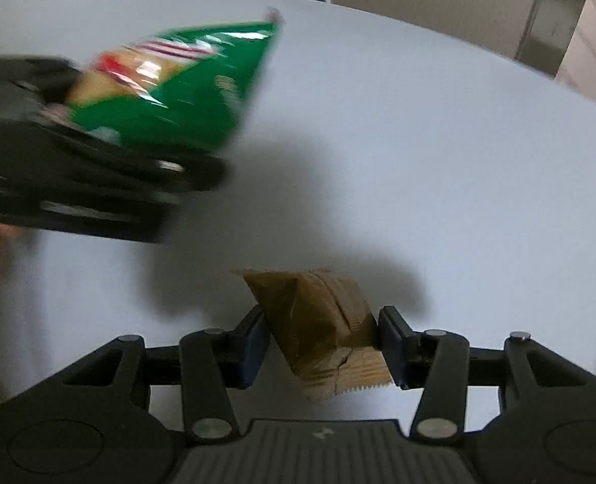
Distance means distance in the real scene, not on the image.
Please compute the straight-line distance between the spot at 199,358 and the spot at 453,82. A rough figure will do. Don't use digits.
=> thirty-four centimetres
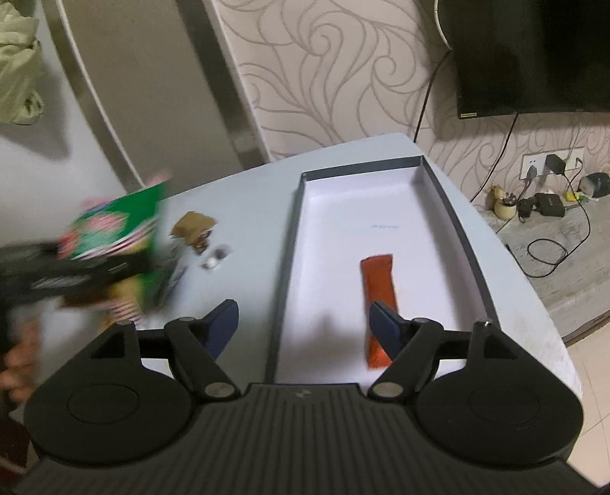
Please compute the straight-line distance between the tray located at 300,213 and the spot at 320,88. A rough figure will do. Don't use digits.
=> thirty-seven centimetres
